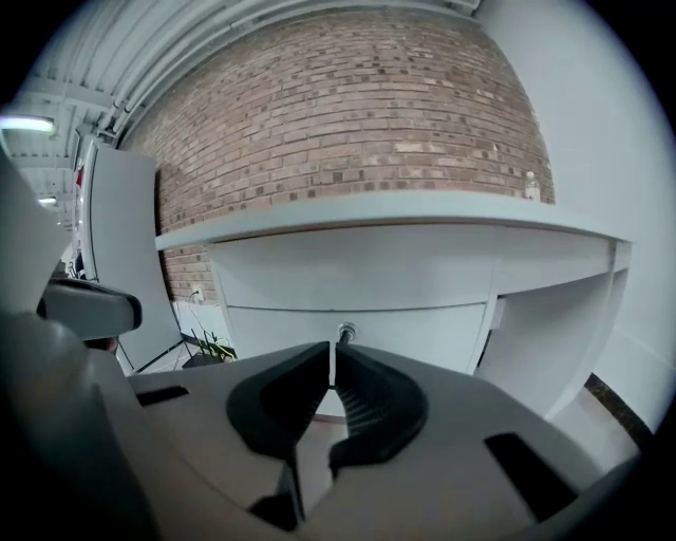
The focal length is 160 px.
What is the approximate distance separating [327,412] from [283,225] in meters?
0.267

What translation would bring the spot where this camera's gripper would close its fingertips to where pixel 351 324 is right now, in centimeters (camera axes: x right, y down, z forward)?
(2.2, 0.6, 4.7)

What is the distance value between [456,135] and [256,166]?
0.963 metres

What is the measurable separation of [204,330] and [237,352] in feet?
3.646

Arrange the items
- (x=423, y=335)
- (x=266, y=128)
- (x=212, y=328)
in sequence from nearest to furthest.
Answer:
1. (x=423, y=335)
2. (x=266, y=128)
3. (x=212, y=328)

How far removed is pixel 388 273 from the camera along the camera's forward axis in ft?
0.453

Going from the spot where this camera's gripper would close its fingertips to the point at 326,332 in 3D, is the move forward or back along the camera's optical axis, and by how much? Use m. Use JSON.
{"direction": "forward", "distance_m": 0.053}

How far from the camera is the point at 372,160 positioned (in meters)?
0.593

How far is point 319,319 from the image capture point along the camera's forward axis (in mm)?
158

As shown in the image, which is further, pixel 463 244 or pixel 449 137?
pixel 449 137

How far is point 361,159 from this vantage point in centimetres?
59.8

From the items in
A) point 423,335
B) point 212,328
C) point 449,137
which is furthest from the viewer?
point 212,328

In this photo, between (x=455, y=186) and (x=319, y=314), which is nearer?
(x=319, y=314)

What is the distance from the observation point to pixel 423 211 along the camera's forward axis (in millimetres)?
69

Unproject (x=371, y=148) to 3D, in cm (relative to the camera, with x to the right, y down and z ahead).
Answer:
(15.1, -49.9, 58.2)

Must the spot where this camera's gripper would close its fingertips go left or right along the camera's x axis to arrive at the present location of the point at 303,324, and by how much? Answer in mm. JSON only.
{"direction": "left", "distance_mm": 27}

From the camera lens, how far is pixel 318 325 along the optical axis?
0.159 meters

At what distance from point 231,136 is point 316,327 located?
1068mm

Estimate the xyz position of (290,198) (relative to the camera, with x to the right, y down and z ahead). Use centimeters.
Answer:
(-20.2, -30.6, 67.6)

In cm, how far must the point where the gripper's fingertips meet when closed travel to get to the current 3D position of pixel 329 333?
5.6

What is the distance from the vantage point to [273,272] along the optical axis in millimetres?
155

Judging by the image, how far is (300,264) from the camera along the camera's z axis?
0.488ft

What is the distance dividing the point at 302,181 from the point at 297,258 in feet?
2.081

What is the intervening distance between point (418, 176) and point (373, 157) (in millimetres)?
207

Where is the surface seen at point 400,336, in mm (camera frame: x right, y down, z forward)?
(66, 72, 149)

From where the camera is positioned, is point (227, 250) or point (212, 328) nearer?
point (227, 250)

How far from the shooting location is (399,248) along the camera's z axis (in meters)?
0.132
